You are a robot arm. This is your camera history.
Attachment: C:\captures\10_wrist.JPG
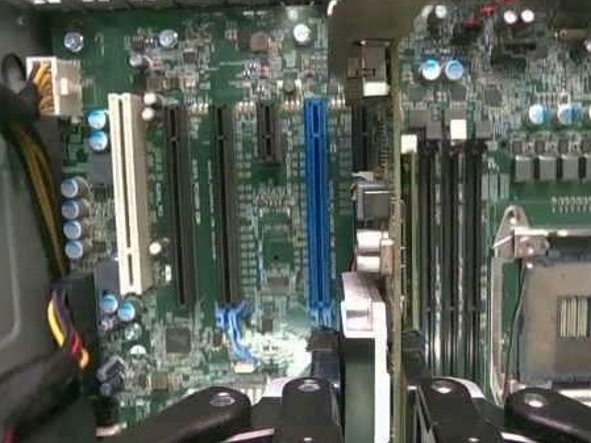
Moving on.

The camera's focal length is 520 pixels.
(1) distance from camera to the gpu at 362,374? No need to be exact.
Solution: about 13 centimetres
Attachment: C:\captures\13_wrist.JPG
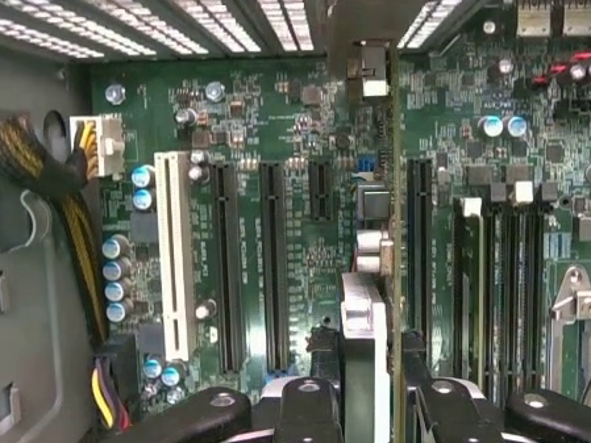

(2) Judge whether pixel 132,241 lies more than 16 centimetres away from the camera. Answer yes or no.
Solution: yes
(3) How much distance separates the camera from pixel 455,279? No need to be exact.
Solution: about 22 centimetres
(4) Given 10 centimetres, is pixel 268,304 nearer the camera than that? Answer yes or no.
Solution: no
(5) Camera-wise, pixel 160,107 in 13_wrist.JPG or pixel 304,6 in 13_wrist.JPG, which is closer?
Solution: pixel 304,6 in 13_wrist.JPG
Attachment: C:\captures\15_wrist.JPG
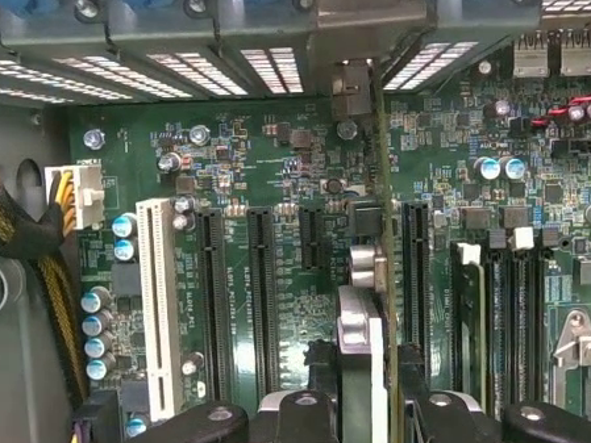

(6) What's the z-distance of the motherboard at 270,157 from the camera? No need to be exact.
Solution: about 21 centimetres
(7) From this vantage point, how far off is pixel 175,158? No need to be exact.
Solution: about 21 centimetres
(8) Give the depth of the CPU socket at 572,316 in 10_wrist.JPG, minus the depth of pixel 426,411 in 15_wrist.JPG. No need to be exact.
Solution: 12 centimetres
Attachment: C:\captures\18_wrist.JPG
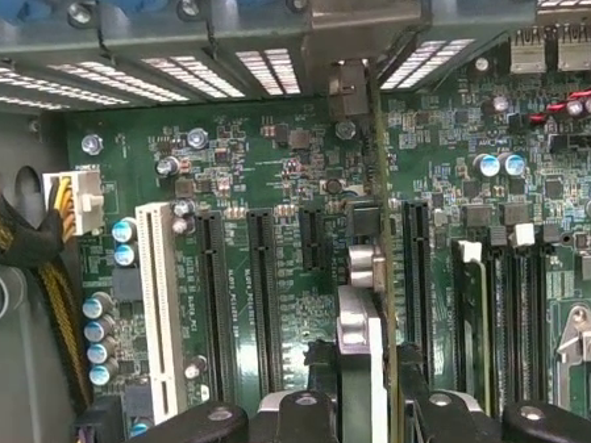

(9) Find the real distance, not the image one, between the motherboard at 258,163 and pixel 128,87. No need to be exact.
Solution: about 7 centimetres
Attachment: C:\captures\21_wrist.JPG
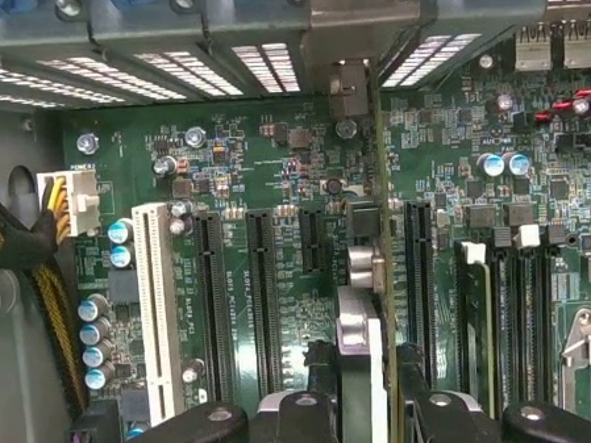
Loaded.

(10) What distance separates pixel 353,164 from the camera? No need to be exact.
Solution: about 20 centimetres
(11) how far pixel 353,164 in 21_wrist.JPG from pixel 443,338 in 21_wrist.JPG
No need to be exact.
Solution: about 8 centimetres
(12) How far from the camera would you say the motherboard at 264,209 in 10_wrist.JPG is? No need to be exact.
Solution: about 24 centimetres
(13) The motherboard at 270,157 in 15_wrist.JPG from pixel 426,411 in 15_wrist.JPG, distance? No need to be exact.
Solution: about 13 centimetres
